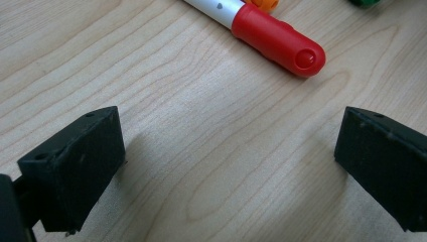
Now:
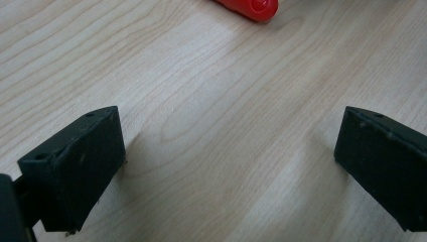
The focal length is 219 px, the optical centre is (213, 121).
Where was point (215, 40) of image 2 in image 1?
[249, 95]
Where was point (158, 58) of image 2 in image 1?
[185, 114]
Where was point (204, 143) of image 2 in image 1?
[235, 227]
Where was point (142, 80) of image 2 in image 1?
[166, 139]
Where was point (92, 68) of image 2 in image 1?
hidden
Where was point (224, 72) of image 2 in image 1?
[259, 136]
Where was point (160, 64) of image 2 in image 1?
[187, 120]
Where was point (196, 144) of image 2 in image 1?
[226, 227]
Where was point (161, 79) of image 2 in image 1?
[188, 139]
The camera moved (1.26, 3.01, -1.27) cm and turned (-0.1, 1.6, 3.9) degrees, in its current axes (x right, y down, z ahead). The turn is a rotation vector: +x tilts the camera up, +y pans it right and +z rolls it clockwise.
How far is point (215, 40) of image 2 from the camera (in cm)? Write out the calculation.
Match in image 1: (249, 95)
Lens distortion: small
Without the rotation = (249, 95) rotated by (0.1, -1.6, -3.9) degrees = (241, 93)
Shift in y = 93 − 40 = 53 px
Pixels from centre = 93 − 121 = -28 px
Depth = (focal length × move down − pixels from centre × move ahead) / shift = (219 × 3.01 − (-28) × (-1.27)) / 53 = (659.19 − 35.56) / 53 = 623.63 / 53 = 11.8 cm
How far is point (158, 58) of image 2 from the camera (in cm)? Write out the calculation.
Match in image 1: (185, 114)
Lens distortion: small
Without the rotation = (185, 114) rotated by (0.1, -1.6, -3.9) degrees = (178, 116)
Shift in y = 116 − 58 = 58 px
Pixels from centre = 116 − 121 = -5 px
Depth = (focal length × move down − pixels from centre × move ahead) / shift = (219 × 3.01 − (-5) × (-1.27)) / 58 = (659.19 − 6.35) / 58 = 652.84 / 58 = 11.3 cm
